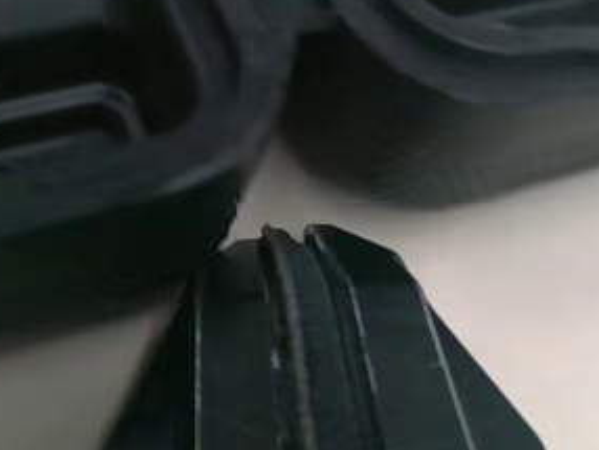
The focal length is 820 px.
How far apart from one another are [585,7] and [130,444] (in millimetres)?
96

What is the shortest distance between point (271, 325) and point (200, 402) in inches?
0.41

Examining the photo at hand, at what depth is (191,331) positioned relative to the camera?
71 millimetres

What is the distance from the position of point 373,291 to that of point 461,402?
1.3cm

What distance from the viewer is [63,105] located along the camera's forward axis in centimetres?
9.7

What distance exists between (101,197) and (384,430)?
3.3 centimetres

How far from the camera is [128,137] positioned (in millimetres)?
98

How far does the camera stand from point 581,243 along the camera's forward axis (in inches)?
4.55

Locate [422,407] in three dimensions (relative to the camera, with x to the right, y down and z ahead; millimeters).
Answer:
(9, 14, 64)

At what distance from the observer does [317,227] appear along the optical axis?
0.086 meters

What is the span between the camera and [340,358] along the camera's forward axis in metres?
0.068

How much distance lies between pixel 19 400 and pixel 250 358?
0.117 ft

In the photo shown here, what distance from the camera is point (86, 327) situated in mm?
97

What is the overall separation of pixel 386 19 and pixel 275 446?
52mm

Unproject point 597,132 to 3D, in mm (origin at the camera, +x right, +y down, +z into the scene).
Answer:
(38, -12, 110)

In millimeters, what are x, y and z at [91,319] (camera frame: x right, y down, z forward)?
(-25, 11, 97)

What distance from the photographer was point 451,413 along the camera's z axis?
0.212 ft

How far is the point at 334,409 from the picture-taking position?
0.064 metres
